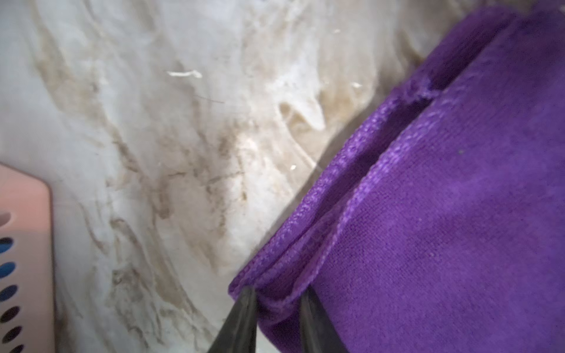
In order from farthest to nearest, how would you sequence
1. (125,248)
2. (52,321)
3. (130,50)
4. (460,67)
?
(52,321) > (125,248) > (130,50) > (460,67)

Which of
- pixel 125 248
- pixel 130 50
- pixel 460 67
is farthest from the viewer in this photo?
pixel 125 248

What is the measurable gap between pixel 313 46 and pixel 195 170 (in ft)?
0.238

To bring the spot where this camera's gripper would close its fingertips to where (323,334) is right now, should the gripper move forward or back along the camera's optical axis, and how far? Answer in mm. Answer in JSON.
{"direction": "back", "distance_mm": 32}

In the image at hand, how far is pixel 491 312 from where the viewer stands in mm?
76

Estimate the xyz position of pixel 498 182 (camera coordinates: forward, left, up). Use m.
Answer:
(0.067, -0.074, 0.000)

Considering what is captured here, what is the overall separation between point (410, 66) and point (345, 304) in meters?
0.092

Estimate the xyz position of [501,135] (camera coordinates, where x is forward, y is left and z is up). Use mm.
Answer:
(64, -72, 14)

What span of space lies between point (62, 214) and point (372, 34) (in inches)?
7.14

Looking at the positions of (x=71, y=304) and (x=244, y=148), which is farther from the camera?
(x=71, y=304)

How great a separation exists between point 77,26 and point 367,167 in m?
0.143

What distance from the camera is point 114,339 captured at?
0.429ft

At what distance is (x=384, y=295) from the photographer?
3.23 inches

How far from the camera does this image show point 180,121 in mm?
93

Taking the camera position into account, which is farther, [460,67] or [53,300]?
[53,300]

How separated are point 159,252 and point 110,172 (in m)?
0.048

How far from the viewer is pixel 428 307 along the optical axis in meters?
0.080

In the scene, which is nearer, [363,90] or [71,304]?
[363,90]

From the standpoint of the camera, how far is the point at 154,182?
102 millimetres

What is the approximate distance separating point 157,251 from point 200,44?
101mm

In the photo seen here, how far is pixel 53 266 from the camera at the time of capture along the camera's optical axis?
12.6 centimetres

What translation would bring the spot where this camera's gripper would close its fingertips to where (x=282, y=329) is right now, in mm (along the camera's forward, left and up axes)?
(-6, -1, -11)

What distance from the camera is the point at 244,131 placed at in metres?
0.089

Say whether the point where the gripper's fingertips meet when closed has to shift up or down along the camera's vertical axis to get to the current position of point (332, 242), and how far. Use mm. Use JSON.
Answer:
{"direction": "up", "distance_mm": 27}

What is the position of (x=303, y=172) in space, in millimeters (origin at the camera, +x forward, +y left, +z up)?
(88, -11, 4)

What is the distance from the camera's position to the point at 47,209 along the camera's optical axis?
11.3cm

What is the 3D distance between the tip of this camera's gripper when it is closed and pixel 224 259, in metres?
0.033
